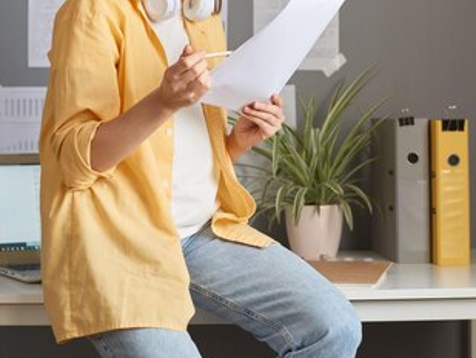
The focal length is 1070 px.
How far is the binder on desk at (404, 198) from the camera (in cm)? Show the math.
Edges: (401, 115), (401, 263)
Actual size: about 32.9 cm
Apparent size = 263 - 115 = 148 px
Distance = focal length * actual size / apparent size = 1070 * 32.9 / 148 = 237.9 cm
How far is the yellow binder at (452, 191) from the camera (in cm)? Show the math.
Edges: (449, 117), (450, 266)
Actual size: about 32.7 cm
Apparent size = sqrt((450 - 449)^2 + (266 - 117)^2) = 149 px
Distance = focal length * actual size / apparent size = 1070 * 32.7 / 149 = 234.8 cm
